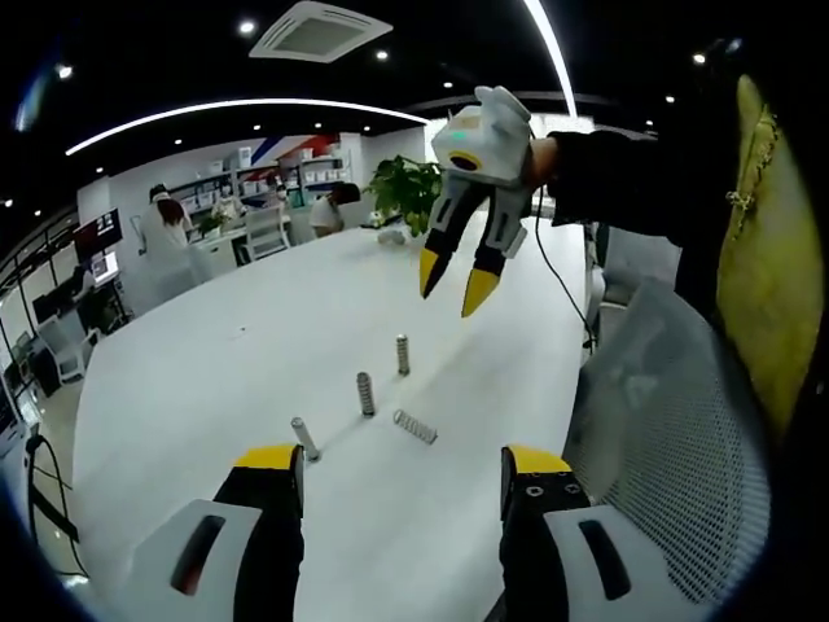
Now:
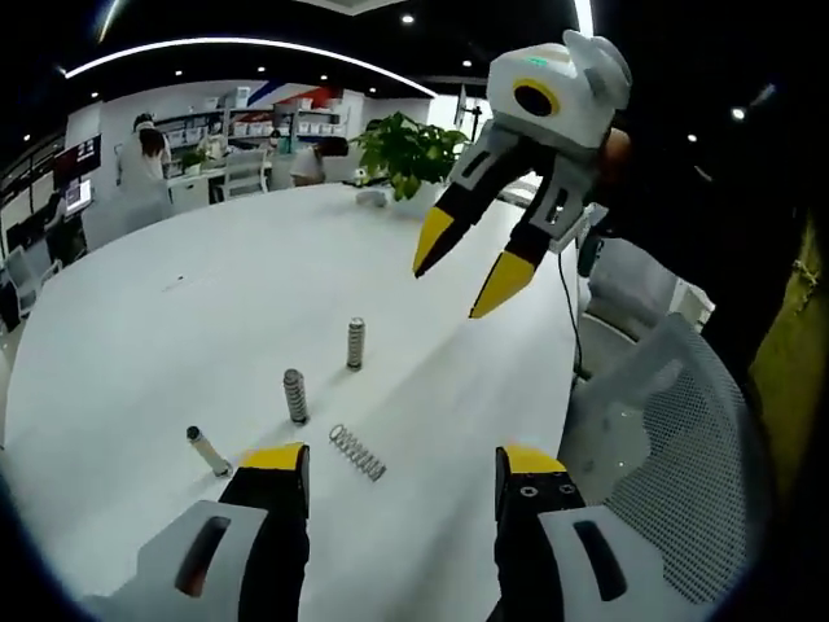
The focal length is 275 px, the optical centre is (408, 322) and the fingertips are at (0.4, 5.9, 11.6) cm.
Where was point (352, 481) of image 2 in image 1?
[414, 447]
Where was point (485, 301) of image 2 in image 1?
[468, 304]
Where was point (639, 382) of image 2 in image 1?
[632, 345]
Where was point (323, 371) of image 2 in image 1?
[381, 377]
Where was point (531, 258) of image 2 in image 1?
[492, 269]
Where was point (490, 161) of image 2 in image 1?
[453, 205]
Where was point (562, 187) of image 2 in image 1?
[503, 212]
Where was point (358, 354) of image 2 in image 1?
[405, 360]
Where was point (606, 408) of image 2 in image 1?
[608, 372]
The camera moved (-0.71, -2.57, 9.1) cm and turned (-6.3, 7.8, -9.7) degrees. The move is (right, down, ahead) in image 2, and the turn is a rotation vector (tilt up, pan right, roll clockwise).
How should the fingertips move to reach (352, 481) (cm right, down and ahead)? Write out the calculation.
Match in image 1: (414, 447)
Lens distortion: too large to triangulate
Depth ≈ 17.9 cm
Right of the camera ≈ -4.2 cm
Down from the camera ≈ 12.0 cm
From the fingertips = (right, down, depth) − fingertips = (-4.2, 12.0, 17.9) − (0.4, 5.9, 11.6) = (-4.6, 6.1, 6.3) cm
Between the fingers? no
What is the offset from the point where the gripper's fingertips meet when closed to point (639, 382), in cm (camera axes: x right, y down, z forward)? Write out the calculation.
Match in image 1: (632, 345)
Lens distortion: too large to triangulate
Depth ≈ 20.1 cm
Right of the camera ≈ 23.6 cm
Down from the camera ≈ 6.2 cm
From the fingertips = (right, down, depth) − fingertips = (23.6, 6.2, 20.1) − (0.4, 5.9, 11.6) = (23.2, 0.3, 8.5) cm
Between the fingers? no
